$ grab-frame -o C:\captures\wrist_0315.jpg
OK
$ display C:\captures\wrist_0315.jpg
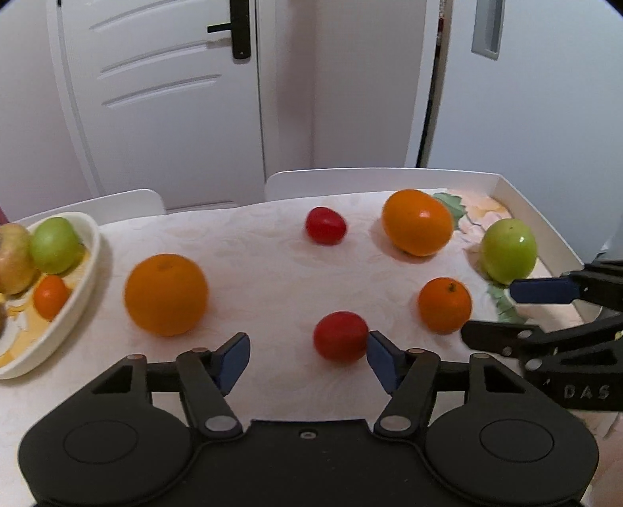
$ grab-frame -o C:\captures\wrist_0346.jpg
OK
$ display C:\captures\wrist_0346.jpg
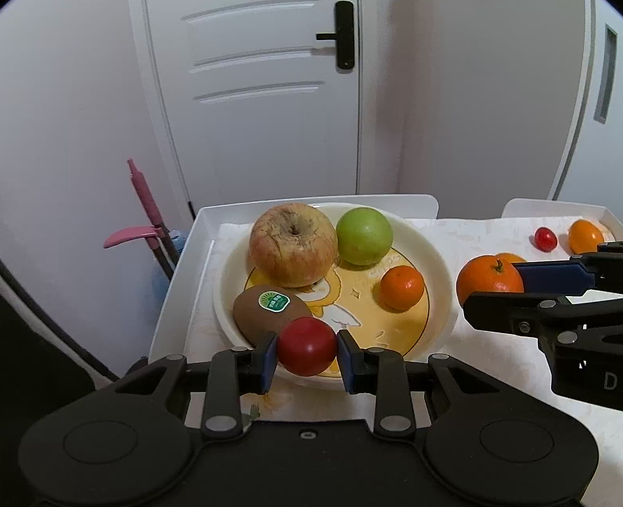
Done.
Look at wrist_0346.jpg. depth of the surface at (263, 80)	37 inches.
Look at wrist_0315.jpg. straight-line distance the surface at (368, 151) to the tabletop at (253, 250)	14 inches.
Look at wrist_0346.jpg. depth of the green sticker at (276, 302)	8 inches.
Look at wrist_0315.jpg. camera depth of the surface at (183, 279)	7 inches.
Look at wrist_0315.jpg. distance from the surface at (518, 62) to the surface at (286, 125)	36 inches.
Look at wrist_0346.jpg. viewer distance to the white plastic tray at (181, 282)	9 inches.
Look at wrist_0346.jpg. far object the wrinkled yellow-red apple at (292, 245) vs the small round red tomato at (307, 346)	The wrinkled yellow-red apple.
